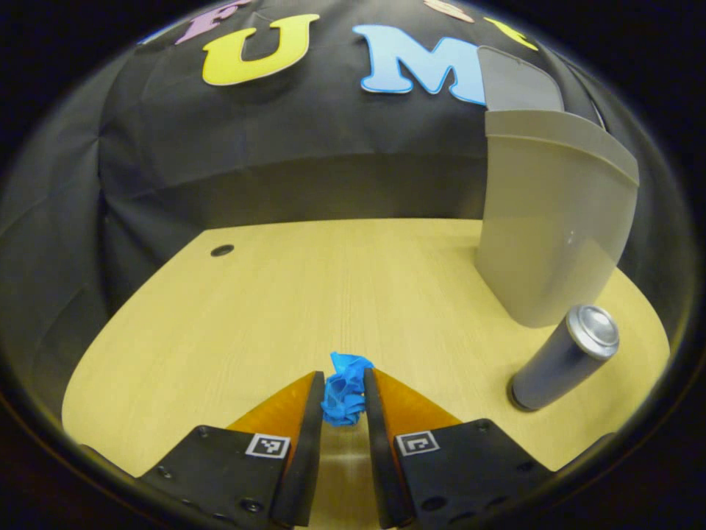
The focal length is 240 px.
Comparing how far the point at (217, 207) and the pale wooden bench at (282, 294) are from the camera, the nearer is the pale wooden bench at (282, 294).
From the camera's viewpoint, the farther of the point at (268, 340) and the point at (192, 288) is the point at (192, 288).
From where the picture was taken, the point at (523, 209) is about 9.5in away.
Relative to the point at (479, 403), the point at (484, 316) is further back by 4.5in.
